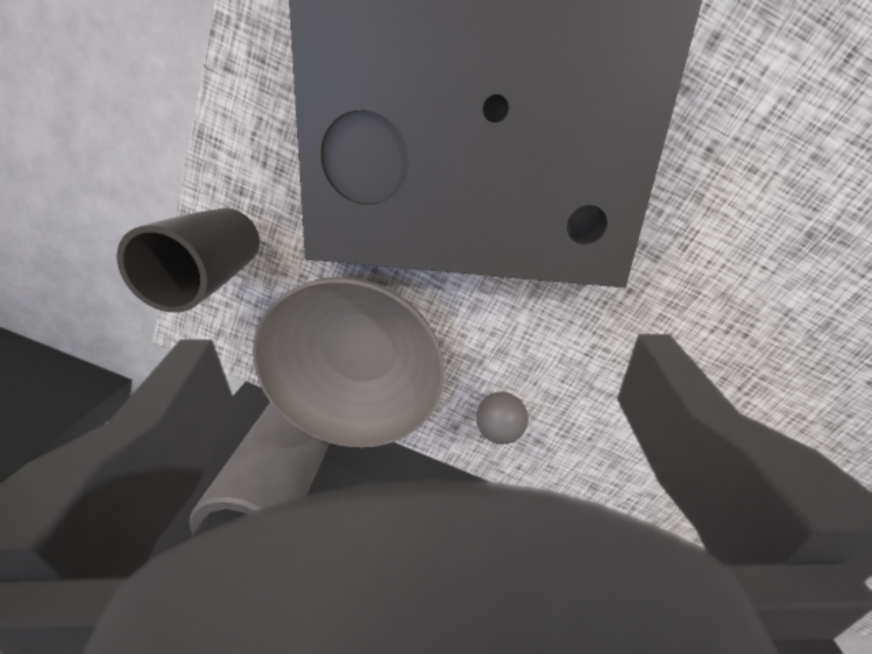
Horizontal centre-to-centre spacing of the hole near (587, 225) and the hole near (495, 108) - 3 inches
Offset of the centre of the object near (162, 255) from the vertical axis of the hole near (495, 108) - 8 inches
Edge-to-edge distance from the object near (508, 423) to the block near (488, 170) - 4 inches
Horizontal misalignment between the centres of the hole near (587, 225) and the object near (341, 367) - 7 inches
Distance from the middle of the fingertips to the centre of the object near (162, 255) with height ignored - 6 inches
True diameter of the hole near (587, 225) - 1 inch
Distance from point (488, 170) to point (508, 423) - 7 inches
